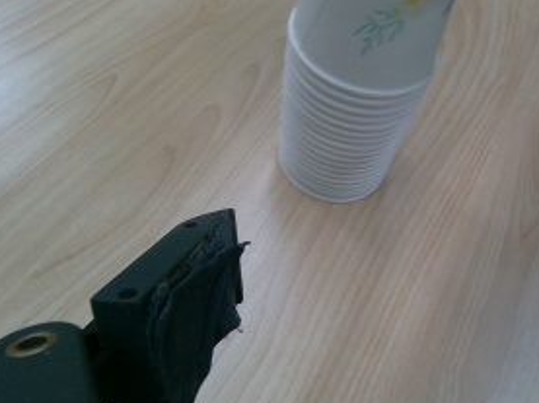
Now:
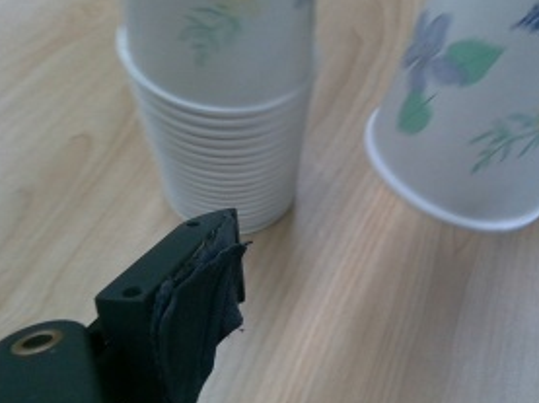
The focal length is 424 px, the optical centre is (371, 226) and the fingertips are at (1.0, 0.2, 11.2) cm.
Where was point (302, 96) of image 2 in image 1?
[423, 87]
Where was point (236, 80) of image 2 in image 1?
[385, 69]
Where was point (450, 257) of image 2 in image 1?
[517, 241]
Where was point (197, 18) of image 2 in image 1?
[374, 18]
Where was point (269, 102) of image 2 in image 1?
[399, 89]
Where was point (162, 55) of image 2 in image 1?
[334, 43]
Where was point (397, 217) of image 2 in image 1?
[472, 201]
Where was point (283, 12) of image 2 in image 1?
[434, 18]
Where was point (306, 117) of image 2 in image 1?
[418, 106]
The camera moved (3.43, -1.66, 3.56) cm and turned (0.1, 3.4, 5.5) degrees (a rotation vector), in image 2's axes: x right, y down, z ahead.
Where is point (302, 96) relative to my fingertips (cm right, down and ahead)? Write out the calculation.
In image 1: (423, 87)
Lens distortion: small
Without the rotation = (423, 87) rotated by (-0.1, -3.4, -5.5) degrees = (384, 85)
Parallax in x = 384 - 302 = 82 px
Pixels from centre = 384 - 371 = 13 px
Depth = (focal length * move right - pixels from centre * move ahead) / parallax = (424 * 3.43 - 13 * 3.56) / 82 = (1454.32 - 46.28) / 82 = 1408.04 / 82 = 17.2 cm
Right of the camera = (x - centre x) * depth / focal length = (302 - 371) * 17.2 / 424 = -2.8 cm
Down from the camera = (y - centre y) * depth / focal length = (96 - 226) * 17.2 / 424 = -5.3 cm
From the fingertips = (right, down, depth) - fingertips = (-2.8, -5.3, 17.2) - (1.0, 0.2, 11.2) = (-3.8, -5.5, 6.0) cm
Would the fingertips close on that exact spot? no
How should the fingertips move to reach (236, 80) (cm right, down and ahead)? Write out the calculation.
In image 1: (385, 69)
Lens distortion: small
Without the rotation = (385, 69) rotated by (-0.1, -3.4, -5.5) degrees = (345, 70)
Parallax in x = 345 - 236 = 109 px
Pixels from centre = 345 - 371 = -26 px
Depth = (focal length * move right - pixels from centre * move ahead) / parallax = (424 * 3.43 - (-26) * 3.56) / 109 = (1454.32 - (-92.56)) / 109 = 1546.88 / 109 = 14.2 cm
Right of the camera = (x - centre x) * depth / focal length = (236 - 371) * 14.2 / 424 = -4.5 cm
Down from the camera = (y - centre y) * depth / focal length = (80 - 226) * 14.2 / 424 = -4.9 cm
From the fingertips = (right, down, depth) - fingertips = (-4.5, -4.9, 14.2) - (1.0, 0.2, 11.2) = (-5.5, -5.1, 3.0) cm
Would the fingertips close on that exact spot? no
